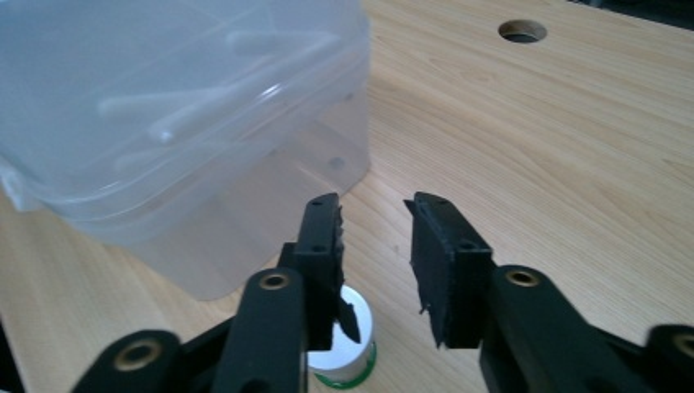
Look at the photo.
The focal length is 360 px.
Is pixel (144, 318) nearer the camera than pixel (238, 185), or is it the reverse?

Going with pixel (238, 185).

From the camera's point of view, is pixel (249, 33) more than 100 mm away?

Yes

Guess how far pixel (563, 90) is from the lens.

About 319 mm.

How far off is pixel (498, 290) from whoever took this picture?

Maybe 66 mm.

